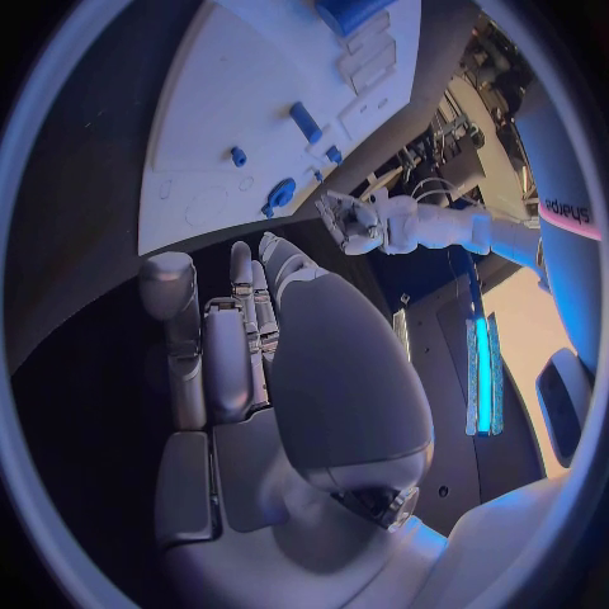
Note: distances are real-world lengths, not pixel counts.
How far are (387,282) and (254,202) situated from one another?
10.037ft

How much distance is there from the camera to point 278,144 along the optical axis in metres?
0.185

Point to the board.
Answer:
(242, 89)

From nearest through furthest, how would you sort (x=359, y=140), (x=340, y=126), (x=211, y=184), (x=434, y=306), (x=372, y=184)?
(x=211, y=184), (x=340, y=126), (x=359, y=140), (x=372, y=184), (x=434, y=306)

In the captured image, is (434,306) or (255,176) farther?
(434,306)

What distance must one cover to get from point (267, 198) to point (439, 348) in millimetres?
2561

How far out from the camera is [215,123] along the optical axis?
4.27 inches

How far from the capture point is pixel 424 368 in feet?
5.993

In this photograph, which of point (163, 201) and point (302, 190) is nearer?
point (163, 201)

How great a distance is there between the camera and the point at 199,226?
0.729 ft

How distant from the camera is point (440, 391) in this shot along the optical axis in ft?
4.791

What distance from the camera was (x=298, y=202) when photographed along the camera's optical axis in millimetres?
423

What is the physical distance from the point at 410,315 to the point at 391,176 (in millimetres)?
2044

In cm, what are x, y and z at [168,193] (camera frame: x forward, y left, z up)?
(13.2, 13.7, 9.2)

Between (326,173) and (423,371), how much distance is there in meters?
2.333

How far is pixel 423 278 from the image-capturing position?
102.73 inches

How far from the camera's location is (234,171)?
0.590 ft

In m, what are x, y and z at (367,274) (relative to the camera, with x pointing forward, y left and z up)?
(2.345, -0.980, 0.337)
